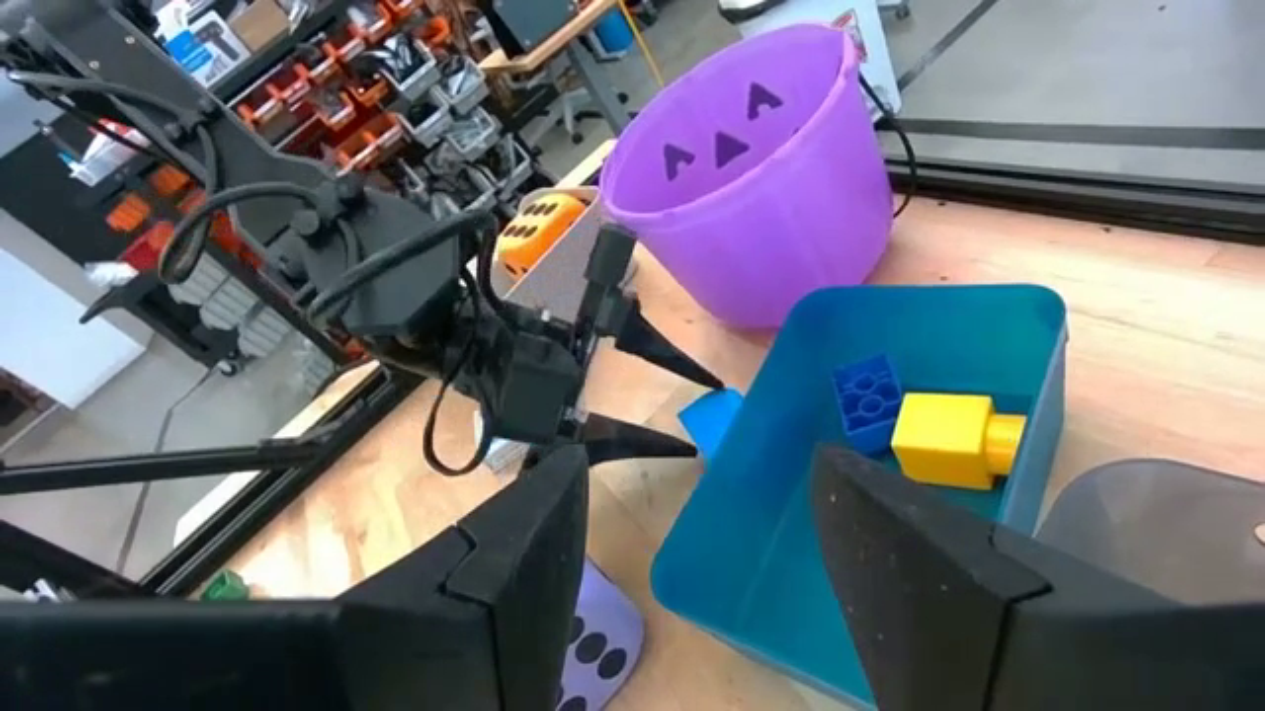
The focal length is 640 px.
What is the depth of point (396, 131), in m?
2.050
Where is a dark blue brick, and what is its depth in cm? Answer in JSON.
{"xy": [862, 390], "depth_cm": 33.5}
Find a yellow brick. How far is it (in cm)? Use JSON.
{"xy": [943, 439], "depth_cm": 27.9}
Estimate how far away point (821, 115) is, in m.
0.334
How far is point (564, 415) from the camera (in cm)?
35.6
